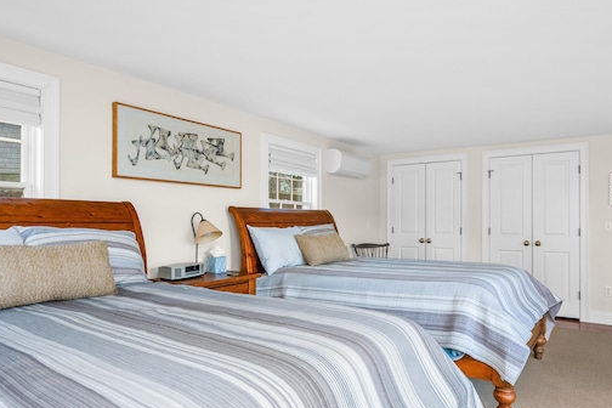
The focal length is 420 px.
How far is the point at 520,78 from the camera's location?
2.93 metres

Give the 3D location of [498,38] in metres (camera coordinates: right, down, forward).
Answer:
(1.09, -0.94, 2.32)

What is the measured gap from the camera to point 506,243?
5.25m

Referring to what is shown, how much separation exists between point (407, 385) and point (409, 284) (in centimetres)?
143

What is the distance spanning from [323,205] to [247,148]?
4.45 feet

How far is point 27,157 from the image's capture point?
2.75 m

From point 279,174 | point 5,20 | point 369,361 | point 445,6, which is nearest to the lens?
point 369,361

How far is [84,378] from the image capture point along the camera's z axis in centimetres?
104

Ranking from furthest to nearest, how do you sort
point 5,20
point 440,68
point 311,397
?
point 440,68 → point 5,20 → point 311,397

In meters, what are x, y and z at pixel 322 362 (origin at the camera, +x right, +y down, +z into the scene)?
(0.05, 0.46, 1.19)

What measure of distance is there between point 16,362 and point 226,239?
2716 mm

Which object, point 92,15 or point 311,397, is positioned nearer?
point 311,397

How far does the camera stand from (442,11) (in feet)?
6.76

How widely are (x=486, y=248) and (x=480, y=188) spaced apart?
799 millimetres

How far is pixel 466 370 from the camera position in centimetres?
250

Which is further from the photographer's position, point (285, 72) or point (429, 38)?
point (285, 72)

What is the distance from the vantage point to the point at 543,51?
8.08 ft

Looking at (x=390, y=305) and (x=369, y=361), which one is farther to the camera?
(x=390, y=305)

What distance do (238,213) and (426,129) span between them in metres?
2.27

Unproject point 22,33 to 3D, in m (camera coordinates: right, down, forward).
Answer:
(-1.60, -0.97, 2.53)

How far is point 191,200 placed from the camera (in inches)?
141

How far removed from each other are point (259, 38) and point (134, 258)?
1.50 metres

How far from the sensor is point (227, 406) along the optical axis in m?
0.91
